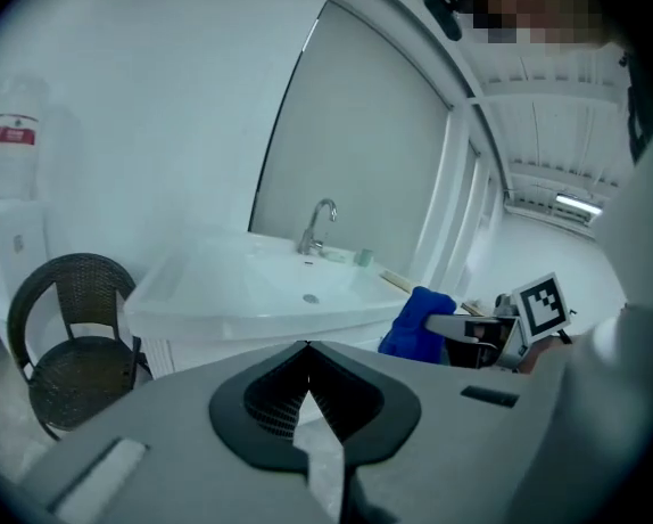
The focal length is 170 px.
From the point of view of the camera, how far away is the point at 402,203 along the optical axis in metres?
1.357

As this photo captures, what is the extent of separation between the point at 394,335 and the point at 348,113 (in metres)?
1.242

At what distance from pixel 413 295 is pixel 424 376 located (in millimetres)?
189

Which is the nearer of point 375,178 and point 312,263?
point 312,263

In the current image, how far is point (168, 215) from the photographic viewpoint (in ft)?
1.674

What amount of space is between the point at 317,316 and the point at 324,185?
33.69 inches

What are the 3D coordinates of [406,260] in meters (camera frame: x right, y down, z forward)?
(0.798, -0.016, 1.642)

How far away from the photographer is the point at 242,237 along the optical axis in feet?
2.218

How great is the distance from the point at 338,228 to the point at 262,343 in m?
0.915

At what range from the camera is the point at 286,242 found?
31.08 inches

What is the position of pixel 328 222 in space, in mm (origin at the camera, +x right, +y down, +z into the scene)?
(12, -249, 1068)

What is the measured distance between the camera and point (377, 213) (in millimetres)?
1249

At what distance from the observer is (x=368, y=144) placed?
1.029 m

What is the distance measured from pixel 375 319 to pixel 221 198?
2.358 feet

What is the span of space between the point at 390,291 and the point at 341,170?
0.771 m

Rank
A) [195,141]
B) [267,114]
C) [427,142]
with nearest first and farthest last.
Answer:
[195,141] < [267,114] < [427,142]

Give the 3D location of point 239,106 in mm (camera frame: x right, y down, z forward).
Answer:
(-343, -642, 501)

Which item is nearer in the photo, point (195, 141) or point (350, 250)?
point (195, 141)

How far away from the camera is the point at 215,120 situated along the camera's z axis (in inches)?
18.84

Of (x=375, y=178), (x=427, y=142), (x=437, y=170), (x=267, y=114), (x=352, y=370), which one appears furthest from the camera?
(x=437, y=170)

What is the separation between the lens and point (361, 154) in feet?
3.373

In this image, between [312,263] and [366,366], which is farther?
[312,263]

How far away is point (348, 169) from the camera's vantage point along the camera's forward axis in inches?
40.06
